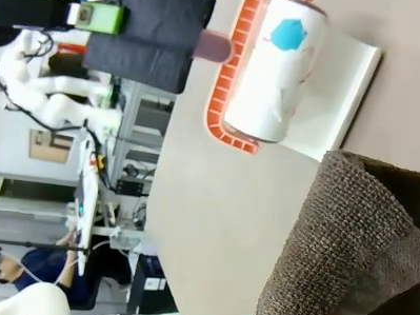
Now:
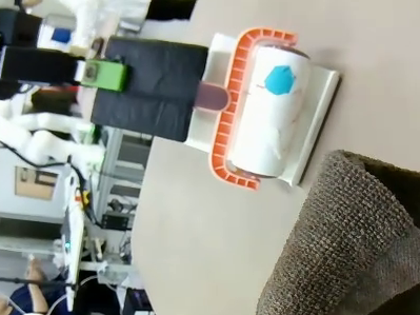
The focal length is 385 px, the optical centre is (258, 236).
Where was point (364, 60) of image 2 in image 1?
[409, 38]
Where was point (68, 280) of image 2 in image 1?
[80, 245]
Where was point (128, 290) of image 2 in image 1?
[141, 256]
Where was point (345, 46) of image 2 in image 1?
[388, 22]
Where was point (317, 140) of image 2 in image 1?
[353, 119]
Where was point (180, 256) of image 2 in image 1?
[198, 229]
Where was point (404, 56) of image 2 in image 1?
out of view
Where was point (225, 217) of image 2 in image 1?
[249, 192]
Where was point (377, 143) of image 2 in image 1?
out of view
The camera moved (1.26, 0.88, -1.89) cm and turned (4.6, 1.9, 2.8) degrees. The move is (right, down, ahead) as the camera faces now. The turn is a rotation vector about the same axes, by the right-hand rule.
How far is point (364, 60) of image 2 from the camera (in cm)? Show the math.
Same point in image 1: (409, 38)
Lens distortion: too large to triangulate
Estimated depth ≈ 28.4 cm
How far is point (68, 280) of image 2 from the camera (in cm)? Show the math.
Same point in image 1: (80, 245)
Lens distortion: too large to triangulate
Estimated depth ≈ 206.6 cm
